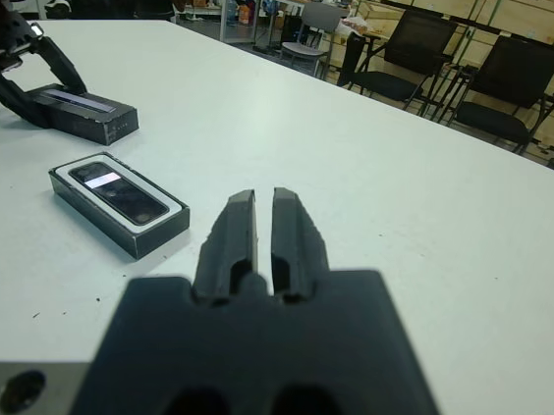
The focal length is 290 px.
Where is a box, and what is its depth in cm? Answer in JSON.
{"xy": [87, 193], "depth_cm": 21.3}
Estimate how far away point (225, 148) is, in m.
0.347
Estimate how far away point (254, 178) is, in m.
0.308
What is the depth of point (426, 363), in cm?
18.1
